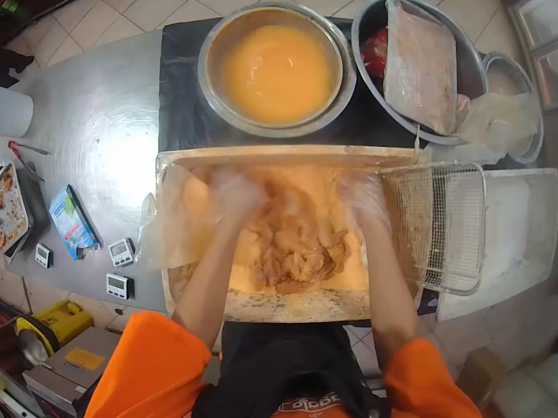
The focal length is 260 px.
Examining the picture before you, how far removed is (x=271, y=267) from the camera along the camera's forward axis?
55.3 centimetres

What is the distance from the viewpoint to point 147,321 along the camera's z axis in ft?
1.03

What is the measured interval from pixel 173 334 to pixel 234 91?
47.4cm

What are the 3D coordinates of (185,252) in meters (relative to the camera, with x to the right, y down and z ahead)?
(-0.183, 0.088, 0.494)

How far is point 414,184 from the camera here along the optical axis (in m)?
0.49

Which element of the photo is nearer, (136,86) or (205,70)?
(205,70)

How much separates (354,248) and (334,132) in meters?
0.27

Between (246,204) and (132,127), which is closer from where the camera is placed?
(246,204)

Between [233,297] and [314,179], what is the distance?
12.25 inches

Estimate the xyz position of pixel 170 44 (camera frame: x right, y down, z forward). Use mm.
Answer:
(-270, -436, 548)

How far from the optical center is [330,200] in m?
0.58

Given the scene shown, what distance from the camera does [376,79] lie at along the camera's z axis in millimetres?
506

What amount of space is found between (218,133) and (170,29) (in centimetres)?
34.5

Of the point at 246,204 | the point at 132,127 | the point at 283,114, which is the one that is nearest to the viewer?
the point at 246,204

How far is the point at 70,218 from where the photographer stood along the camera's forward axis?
0.58 meters

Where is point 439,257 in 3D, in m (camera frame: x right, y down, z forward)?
(0.321, 0.094, 0.445)

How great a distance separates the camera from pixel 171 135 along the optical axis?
590 mm

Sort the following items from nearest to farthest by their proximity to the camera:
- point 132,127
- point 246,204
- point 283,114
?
point 246,204, point 283,114, point 132,127

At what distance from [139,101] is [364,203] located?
597mm

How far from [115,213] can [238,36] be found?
54.6 cm

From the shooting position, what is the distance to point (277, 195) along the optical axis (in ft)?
1.88

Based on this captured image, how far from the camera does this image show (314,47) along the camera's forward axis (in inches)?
19.84
